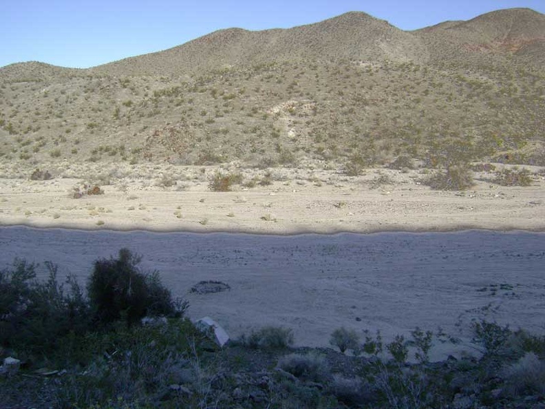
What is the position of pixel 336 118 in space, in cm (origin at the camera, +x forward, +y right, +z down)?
(4478, 515, -693)

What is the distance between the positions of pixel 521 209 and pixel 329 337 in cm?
1330

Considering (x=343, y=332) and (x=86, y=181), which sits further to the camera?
(x=86, y=181)

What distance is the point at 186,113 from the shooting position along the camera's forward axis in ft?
149

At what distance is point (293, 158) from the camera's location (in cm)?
3581

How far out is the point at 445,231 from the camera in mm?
16578

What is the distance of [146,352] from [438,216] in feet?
46.3

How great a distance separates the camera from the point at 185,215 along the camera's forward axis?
19.5 metres

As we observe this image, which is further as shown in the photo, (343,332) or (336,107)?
(336,107)

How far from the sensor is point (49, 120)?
5028cm

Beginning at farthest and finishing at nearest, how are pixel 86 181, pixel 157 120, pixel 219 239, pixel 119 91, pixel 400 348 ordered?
pixel 119 91 → pixel 157 120 → pixel 86 181 → pixel 219 239 → pixel 400 348

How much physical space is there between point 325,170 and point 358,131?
1118 cm

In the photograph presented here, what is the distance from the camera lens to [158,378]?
19.6ft

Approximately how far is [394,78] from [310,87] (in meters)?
9.38

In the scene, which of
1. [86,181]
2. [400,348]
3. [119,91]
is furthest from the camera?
[119,91]

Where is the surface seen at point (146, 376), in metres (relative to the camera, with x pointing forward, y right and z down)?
(6.04, -1.37, 1.87)

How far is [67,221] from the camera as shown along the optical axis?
18656 mm

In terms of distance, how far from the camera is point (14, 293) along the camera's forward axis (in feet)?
27.5

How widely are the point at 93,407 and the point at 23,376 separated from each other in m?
2.30

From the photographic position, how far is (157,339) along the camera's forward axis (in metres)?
6.72

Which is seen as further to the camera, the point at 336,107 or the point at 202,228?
the point at 336,107

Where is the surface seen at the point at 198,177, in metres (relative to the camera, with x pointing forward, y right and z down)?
(29.95, -4.00, -1.43)

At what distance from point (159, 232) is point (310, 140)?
25035 millimetres
